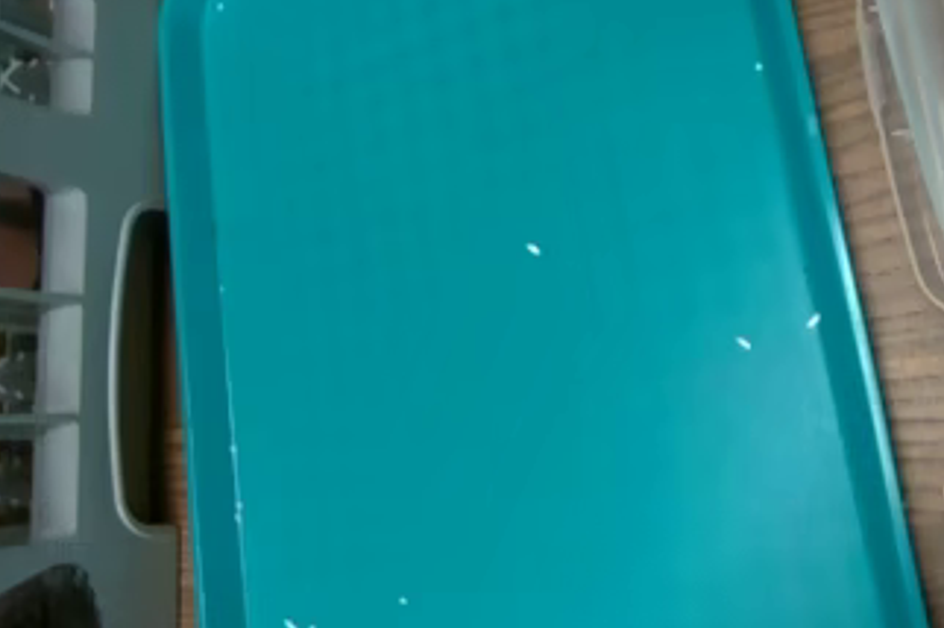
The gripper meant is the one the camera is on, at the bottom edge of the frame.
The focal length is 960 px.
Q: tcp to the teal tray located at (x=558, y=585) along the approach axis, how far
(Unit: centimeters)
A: around 20.8 cm
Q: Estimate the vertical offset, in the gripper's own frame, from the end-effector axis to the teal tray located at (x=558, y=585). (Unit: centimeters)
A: 18.8 cm down
